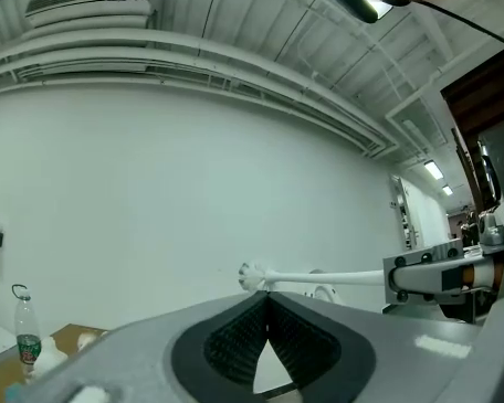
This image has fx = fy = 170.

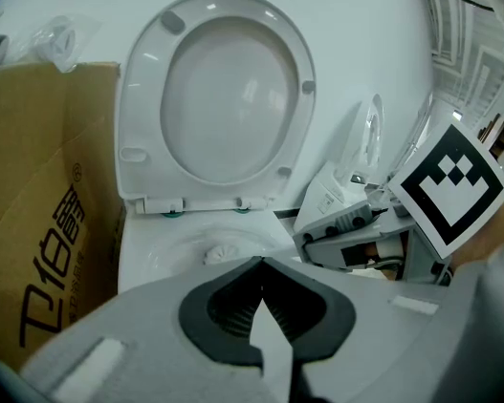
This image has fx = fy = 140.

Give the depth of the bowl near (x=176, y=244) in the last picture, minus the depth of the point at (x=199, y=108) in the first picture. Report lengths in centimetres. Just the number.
-102
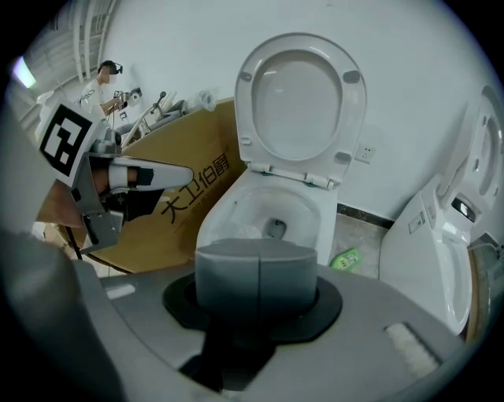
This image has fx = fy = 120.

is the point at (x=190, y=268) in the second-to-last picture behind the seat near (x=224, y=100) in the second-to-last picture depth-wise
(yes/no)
Yes.
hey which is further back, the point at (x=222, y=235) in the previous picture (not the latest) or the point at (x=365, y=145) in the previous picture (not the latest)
point at (x=365, y=145) in the previous picture (not the latest)
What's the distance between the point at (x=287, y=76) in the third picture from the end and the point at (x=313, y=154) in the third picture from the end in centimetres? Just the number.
80
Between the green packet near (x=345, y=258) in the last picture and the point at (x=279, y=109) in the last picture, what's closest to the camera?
point at (x=279, y=109) in the last picture
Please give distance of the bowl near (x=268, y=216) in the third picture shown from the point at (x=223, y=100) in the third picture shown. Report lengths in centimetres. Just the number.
53
